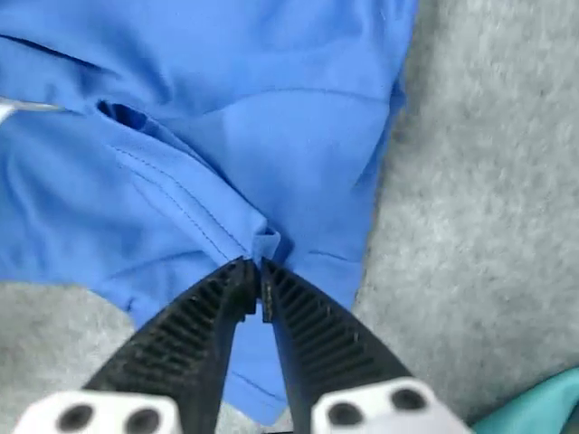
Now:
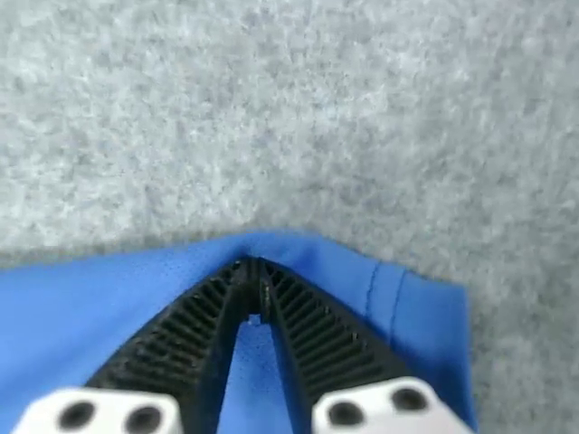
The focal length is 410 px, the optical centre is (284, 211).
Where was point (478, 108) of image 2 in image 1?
out of view
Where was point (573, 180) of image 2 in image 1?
out of view
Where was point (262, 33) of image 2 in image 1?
out of view
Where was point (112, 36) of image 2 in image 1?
out of view
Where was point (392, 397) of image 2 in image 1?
on the gripper
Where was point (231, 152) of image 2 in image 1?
out of view
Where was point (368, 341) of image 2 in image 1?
on the gripper
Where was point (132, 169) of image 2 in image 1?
out of view
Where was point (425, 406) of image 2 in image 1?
on the gripper
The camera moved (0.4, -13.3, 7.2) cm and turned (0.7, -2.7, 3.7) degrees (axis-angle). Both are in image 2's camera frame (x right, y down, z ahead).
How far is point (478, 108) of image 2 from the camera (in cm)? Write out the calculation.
Match in image 1: out of view, so can't triangulate
Estimated depth: about 10.4 cm
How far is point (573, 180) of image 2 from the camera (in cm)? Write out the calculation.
Match in image 1: out of view, so can't triangulate
Estimated depth: about 10.6 cm
